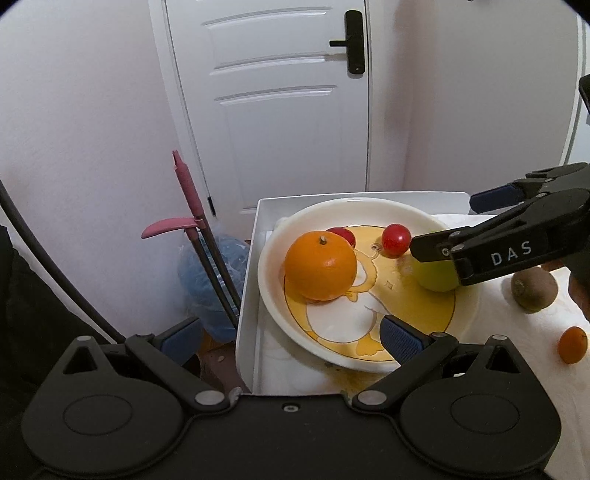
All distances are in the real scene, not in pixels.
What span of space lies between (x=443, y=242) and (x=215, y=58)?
1.083m

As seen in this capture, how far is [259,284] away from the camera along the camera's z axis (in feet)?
0.697

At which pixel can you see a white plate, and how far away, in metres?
[468,318], 0.179 metres

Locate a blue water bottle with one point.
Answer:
(193, 278)

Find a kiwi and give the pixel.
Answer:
(533,287)

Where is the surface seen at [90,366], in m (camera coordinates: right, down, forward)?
(-0.072, 0.039, 0.073)

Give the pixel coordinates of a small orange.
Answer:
(572, 345)

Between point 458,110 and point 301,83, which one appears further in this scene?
point 301,83

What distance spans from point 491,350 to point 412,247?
0.120m

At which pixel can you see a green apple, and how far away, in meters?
(436, 276), 0.201 meters

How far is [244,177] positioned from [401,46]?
905 mm

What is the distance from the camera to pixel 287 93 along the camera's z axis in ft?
3.120

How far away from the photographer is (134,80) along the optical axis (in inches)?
26.08

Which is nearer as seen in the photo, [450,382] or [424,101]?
[450,382]

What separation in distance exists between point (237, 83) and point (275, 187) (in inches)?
20.21

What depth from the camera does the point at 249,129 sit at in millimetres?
1055

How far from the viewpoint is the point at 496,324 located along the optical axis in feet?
0.655

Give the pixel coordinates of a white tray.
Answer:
(247,324)

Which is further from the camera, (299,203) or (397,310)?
(299,203)

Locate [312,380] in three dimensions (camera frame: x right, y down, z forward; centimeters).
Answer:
(1.5, 9.1, 18.6)

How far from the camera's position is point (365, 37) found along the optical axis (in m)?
0.776

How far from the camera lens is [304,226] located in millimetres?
284

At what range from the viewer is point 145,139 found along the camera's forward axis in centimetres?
78.7
